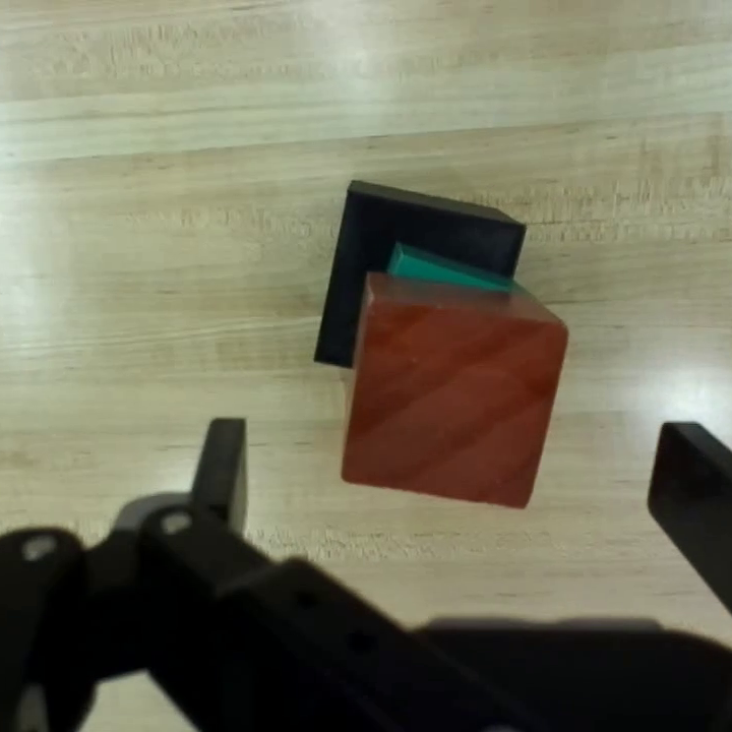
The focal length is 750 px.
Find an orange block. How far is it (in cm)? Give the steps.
Position in the image: (461, 347)
Endpoints: (355, 376), (552, 403)
Size in pixels = sqrt((552 - 355)^2 + (403 - 376)^2) = 199 px
Real size ≈ 4.9 cm
Depth = focal length * real size / size in pixels = 750 * 4.9 / 199 = 18.5 cm
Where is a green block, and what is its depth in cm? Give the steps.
Position in the image: (416, 265)
Endpoints: (391, 258), (500, 291)
Size in pixels = sqrt((500 - 391)^2 + (291 - 258)^2) = 114 px
Real size ≈ 3.6 cm
Depth = focal length * real size / size in pixels = 750 * 3.6 / 114 = 23.7 cm
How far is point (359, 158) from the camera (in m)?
0.330
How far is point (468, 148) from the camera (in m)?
0.325
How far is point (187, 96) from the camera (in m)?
0.330
